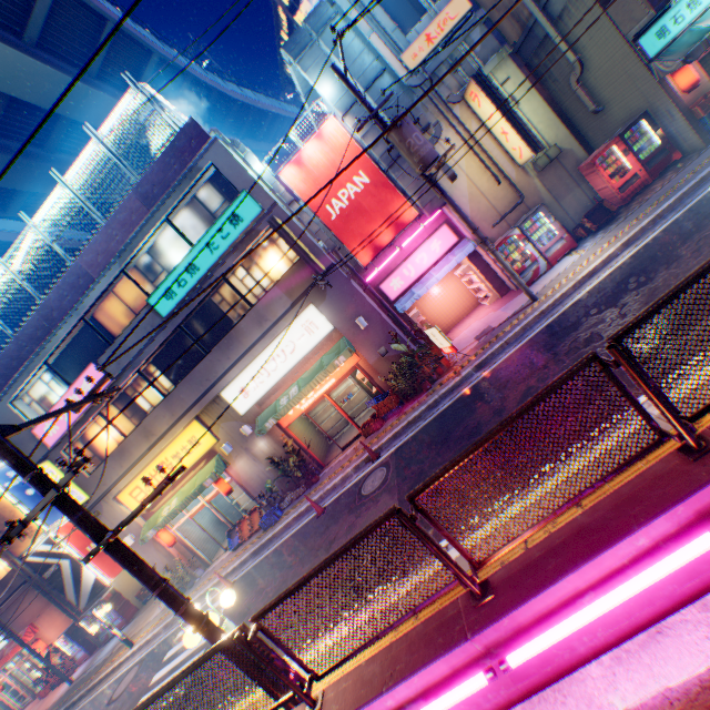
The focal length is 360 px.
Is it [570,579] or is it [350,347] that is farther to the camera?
[350,347]

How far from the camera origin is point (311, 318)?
1376 centimetres

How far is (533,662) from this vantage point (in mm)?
3496

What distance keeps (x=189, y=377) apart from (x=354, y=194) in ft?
32.6

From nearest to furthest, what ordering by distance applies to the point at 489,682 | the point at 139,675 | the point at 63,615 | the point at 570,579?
1. the point at 570,579
2. the point at 489,682
3. the point at 139,675
4. the point at 63,615

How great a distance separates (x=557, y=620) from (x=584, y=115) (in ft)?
60.0

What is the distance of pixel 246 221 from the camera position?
42.6 ft

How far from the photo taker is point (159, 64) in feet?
78.7

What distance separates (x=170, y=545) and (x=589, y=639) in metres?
17.6

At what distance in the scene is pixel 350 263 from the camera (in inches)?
606

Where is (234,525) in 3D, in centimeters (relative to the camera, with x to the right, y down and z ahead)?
(-542, 766, 1598)

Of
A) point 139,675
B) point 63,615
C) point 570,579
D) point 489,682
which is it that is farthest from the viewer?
point 63,615

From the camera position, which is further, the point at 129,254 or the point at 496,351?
the point at 129,254

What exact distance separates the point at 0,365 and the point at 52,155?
15758 mm

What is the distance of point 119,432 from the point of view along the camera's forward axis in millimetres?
15398

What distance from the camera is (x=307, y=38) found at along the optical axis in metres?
12.9

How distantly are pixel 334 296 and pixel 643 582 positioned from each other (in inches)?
458

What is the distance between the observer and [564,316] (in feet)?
33.2

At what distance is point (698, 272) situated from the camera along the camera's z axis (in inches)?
123

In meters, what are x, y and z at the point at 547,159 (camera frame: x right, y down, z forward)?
(7.17, -7.29, 13.22)

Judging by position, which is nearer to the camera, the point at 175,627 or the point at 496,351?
the point at 496,351

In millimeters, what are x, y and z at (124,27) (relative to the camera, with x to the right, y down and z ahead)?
(-13121, -18685, 20234)

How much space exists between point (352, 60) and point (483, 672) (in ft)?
55.1
